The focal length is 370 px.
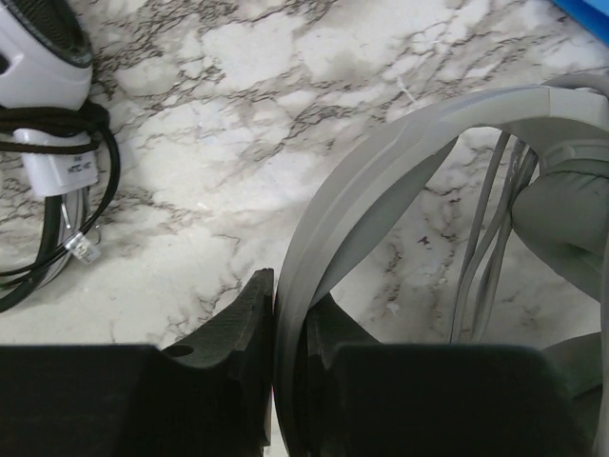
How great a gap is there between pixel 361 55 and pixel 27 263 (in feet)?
0.841

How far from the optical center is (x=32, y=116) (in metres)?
0.178

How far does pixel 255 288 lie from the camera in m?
0.117

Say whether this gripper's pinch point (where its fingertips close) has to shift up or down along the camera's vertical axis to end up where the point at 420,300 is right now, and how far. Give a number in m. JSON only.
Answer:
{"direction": "down", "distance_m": 0.024}

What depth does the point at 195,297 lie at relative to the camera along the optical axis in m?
0.244

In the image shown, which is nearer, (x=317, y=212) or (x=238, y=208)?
(x=317, y=212)

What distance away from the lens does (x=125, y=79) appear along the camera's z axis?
23.5cm

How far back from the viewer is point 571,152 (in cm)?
12.5

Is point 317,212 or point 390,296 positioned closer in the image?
point 317,212

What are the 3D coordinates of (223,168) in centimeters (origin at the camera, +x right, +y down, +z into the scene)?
(-5.4, -4.1, 23.7)

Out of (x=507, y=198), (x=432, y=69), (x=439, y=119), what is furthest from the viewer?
(x=432, y=69)

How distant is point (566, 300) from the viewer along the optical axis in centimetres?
23.5

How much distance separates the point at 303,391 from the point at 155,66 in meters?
0.220

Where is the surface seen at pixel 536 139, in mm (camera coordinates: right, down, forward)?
(78, -32, 126)

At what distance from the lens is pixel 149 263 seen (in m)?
0.243

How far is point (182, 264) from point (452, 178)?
18.1 centimetres

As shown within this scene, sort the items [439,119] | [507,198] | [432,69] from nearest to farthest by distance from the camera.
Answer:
[439,119] → [507,198] → [432,69]

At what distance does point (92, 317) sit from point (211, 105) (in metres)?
0.161

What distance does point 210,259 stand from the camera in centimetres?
24.2

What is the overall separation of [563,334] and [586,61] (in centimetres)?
17.0

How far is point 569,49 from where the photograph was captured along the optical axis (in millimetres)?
224

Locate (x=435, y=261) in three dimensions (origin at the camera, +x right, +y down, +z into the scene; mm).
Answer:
(81, 18, 237)

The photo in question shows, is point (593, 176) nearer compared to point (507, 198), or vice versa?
point (593, 176)

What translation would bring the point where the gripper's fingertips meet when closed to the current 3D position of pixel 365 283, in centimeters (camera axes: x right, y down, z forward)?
(4.4, 1.3, 9.0)

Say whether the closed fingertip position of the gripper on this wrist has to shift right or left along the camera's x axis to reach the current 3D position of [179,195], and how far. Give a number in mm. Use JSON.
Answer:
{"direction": "left", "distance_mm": 76}

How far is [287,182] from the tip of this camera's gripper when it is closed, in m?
0.101

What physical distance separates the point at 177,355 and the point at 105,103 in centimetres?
22.5
